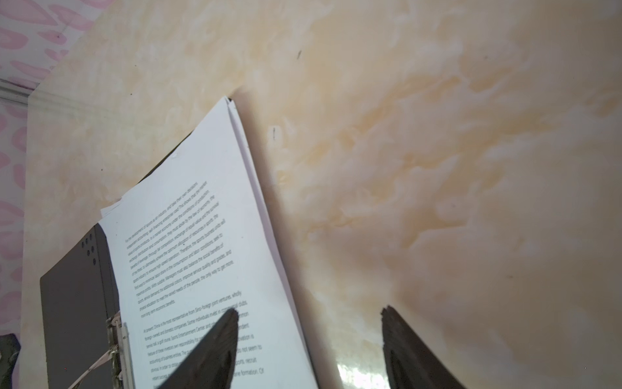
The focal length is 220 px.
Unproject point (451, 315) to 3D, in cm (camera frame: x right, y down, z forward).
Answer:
(6.1, 5.0, 9.6)

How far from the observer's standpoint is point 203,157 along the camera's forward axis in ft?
0.579

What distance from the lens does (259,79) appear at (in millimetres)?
154

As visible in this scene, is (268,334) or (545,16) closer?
(545,16)

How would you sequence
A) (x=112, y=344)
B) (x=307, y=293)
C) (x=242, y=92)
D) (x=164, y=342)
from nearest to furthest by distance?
1. (x=307, y=293)
2. (x=242, y=92)
3. (x=164, y=342)
4. (x=112, y=344)

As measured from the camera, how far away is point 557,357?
8.1 cm

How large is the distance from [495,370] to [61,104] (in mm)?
581

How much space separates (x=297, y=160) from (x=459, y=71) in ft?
0.292

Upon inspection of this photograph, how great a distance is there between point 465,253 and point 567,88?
0.225 ft

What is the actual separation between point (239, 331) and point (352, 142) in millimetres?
141

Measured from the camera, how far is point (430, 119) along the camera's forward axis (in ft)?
0.339

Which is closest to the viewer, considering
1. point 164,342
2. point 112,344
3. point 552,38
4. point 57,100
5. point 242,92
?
point 552,38

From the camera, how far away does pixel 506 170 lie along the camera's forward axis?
90 mm

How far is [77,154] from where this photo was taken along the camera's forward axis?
311 millimetres

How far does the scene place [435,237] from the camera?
0.101m

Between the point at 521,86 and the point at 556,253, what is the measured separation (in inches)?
2.43

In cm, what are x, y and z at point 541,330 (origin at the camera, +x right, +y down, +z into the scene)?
(8.7, 4.8, 8.3)

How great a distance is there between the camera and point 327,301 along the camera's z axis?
0.124 metres

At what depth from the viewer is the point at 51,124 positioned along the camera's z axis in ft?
1.224

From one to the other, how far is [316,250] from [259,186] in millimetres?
56

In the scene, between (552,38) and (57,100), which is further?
(57,100)

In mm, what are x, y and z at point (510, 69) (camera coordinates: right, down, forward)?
(81, -48, 90)

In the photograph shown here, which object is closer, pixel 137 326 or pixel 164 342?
pixel 164 342
